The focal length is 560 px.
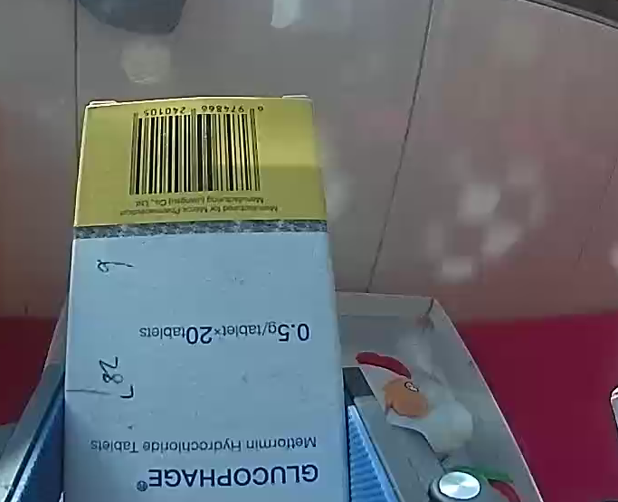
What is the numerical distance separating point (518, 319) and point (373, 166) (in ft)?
0.710

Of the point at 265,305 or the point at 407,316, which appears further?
the point at 407,316

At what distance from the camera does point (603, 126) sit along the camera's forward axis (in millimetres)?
378

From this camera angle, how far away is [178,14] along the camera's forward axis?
10.15 inches

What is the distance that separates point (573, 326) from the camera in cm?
46.6

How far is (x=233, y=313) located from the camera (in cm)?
11.1

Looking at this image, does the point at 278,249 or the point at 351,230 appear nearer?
the point at 278,249

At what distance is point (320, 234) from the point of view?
0.394 feet

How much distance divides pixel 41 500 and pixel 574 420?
38.7cm

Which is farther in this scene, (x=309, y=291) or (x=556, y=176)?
(x=556, y=176)

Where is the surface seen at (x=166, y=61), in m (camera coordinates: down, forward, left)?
(-0.102, 0.280, 0.074)

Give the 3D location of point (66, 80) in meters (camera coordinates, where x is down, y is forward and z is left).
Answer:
(-0.093, 0.269, 0.128)

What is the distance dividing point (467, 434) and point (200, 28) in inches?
9.94

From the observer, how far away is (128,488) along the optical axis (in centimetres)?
9.5

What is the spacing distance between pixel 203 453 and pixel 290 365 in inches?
0.95

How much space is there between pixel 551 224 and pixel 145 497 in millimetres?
398

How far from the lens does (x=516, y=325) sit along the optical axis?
45.5cm

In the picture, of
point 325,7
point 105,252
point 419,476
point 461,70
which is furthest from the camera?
point 461,70

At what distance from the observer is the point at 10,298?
1.094 ft

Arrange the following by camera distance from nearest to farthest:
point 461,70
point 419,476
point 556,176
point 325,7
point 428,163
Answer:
point 419,476 < point 325,7 < point 461,70 < point 428,163 < point 556,176

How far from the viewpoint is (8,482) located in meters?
0.074

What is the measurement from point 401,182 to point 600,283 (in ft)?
0.840

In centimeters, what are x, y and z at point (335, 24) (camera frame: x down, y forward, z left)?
(-12.5, 29.3, -1.8)
